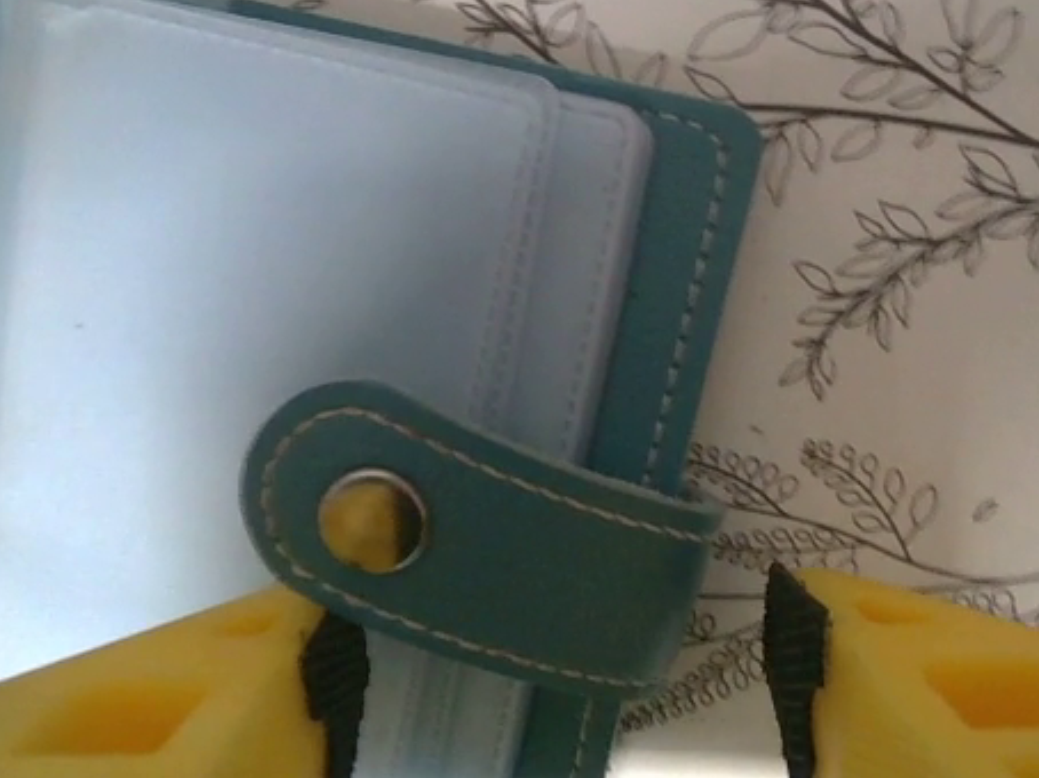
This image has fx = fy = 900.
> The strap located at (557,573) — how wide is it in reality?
I'd estimate 0.8 inches.
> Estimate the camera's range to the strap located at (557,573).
Looks like 3.3 inches.
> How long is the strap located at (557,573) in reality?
Approximately 1.7 inches.
